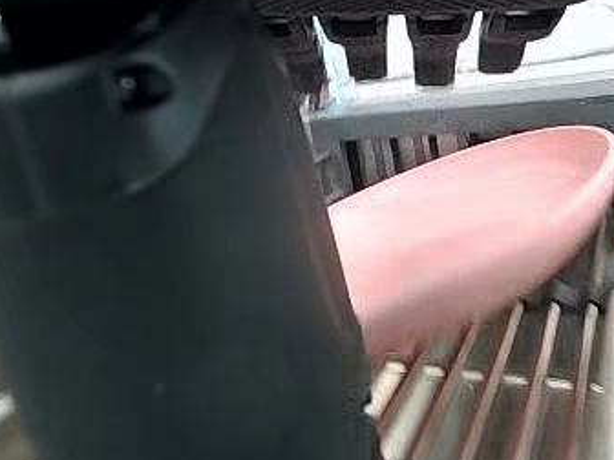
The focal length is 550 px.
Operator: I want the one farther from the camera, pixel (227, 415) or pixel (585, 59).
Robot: pixel (585, 59)
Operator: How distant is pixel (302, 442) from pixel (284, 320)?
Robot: 1.7 cm
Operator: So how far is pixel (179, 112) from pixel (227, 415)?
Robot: 3.3 cm
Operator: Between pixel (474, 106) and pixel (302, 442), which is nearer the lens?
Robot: pixel (302, 442)
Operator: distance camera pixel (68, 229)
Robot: 5.3 cm
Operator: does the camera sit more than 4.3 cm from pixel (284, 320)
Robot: yes
